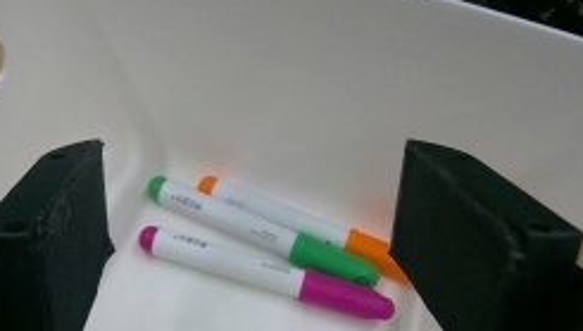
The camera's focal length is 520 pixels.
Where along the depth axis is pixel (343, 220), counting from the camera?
~29.1 centimeters
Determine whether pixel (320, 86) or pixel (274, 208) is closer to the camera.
pixel (320, 86)
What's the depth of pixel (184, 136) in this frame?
~29.1 centimeters
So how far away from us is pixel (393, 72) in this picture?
~22.6 centimeters
